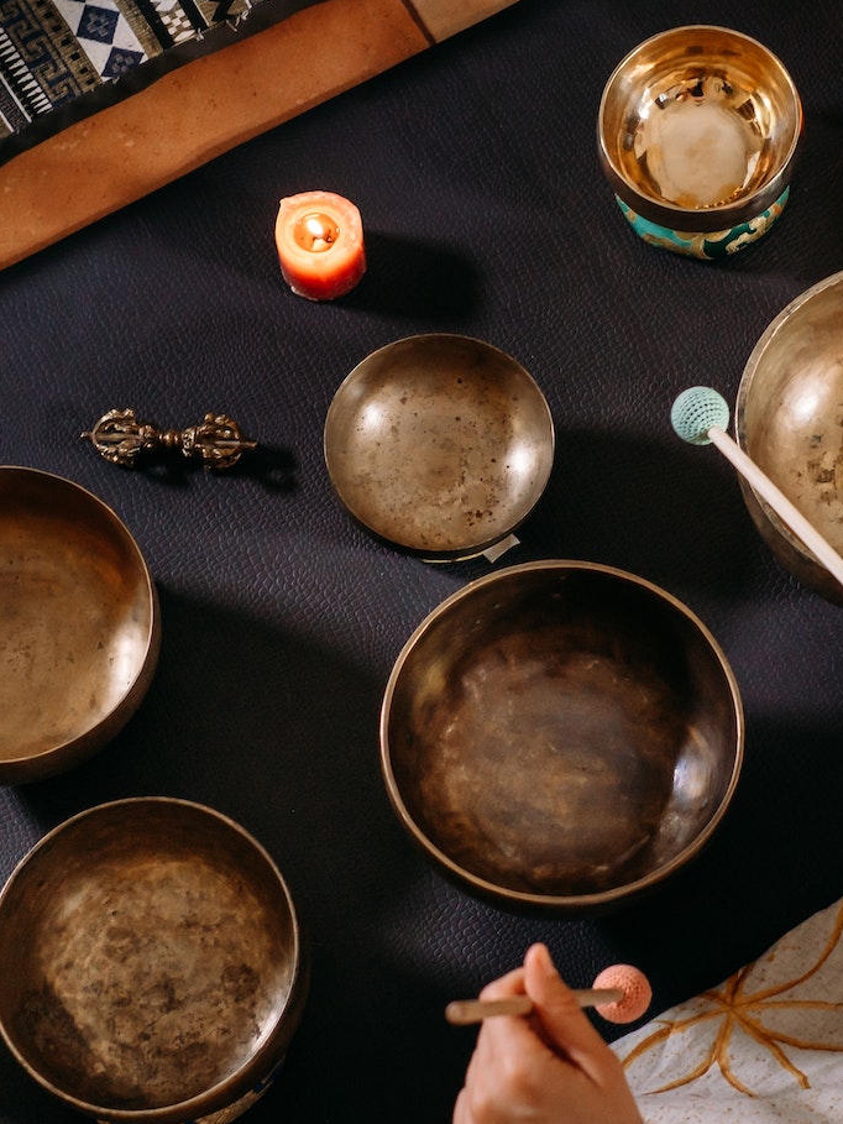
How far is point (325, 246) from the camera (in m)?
1.345
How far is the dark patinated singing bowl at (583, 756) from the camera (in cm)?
122.2
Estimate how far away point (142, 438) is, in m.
1.322
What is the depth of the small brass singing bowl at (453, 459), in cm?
130.9
